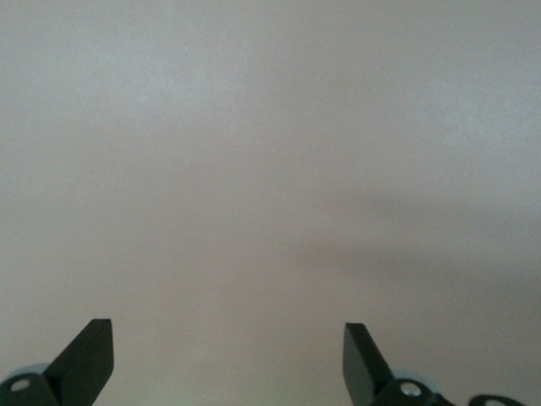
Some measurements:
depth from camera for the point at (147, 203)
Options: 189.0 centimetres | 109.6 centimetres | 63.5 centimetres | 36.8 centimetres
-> 63.5 centimetres
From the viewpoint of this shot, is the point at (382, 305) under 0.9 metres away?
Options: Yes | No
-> Yes
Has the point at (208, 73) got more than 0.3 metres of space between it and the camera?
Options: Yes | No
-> Yes
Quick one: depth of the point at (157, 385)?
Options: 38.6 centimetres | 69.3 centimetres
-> 69.3 centimetres
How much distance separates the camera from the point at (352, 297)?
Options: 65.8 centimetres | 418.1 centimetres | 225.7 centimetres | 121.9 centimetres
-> 65.8 centimetres
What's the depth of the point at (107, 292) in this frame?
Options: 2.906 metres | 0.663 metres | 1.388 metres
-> 0.663 metres
